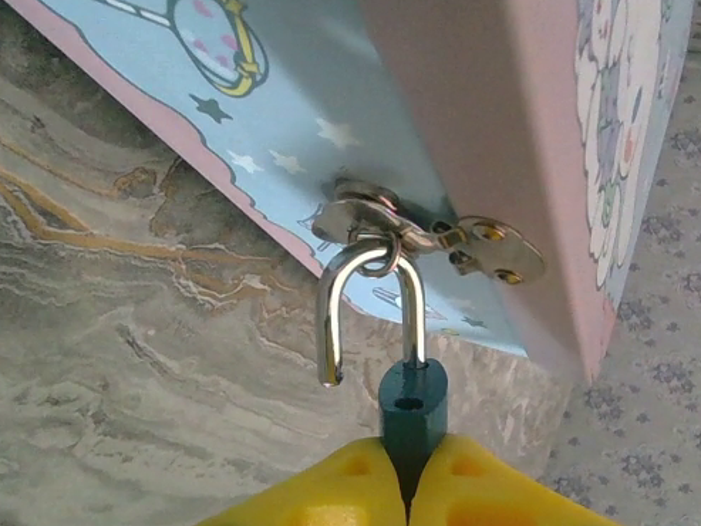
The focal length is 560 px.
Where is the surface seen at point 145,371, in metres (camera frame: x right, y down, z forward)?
(-0.049, 0.026, 0.136)

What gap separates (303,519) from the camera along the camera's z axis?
7.1 centimetres

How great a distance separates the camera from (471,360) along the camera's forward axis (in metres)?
0.324

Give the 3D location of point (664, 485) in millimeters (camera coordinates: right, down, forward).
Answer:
(364, 257, 615)

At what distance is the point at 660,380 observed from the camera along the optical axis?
0.662m

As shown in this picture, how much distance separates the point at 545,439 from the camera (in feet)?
2.028

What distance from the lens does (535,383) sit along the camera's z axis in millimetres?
481

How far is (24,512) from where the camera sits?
12.2cm

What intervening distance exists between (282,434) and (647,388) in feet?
2.038

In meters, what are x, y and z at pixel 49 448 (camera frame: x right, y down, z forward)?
(-0.064, 0.039, 0.122)

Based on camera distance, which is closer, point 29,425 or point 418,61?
point 418,61

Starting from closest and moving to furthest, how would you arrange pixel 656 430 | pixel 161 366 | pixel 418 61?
pixel 418 61 → pixel 161 366 → pixel 656 430

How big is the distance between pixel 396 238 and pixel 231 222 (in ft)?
0.227

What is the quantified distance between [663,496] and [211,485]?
632 mm

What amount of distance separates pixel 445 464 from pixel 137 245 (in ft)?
0.268

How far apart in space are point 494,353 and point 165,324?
26.3cm

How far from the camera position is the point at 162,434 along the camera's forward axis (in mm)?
147

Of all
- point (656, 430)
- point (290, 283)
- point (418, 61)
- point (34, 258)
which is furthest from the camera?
point (656, 430)

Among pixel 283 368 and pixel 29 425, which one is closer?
pixel 29 425

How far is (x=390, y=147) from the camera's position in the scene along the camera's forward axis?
0.248 feet

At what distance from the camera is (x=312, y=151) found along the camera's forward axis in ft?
0.281

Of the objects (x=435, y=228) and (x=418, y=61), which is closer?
(x=418, y=61)

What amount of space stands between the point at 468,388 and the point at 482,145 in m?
0.289
